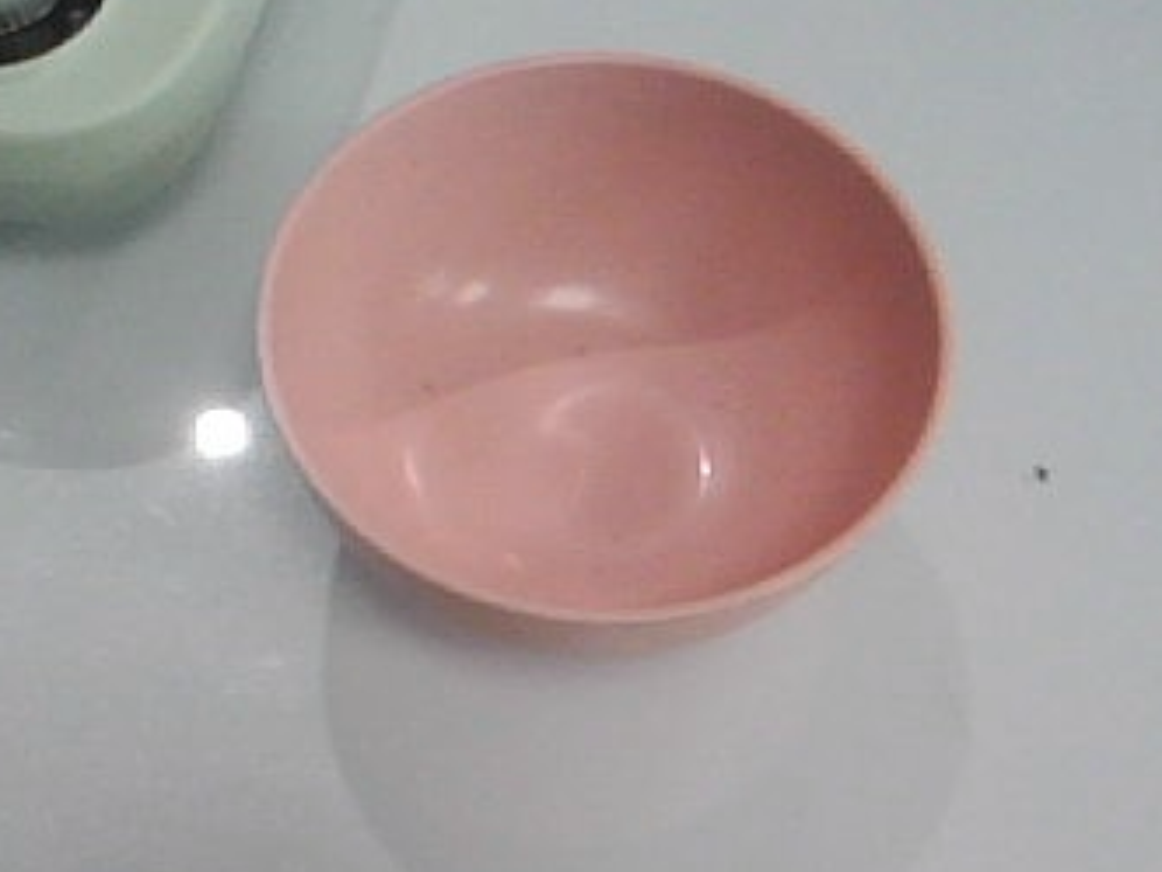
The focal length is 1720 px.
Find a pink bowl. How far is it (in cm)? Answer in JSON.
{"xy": [607, 320], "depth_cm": 38.9}
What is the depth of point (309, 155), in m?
0.431
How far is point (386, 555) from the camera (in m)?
0.311
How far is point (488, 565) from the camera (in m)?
0.365
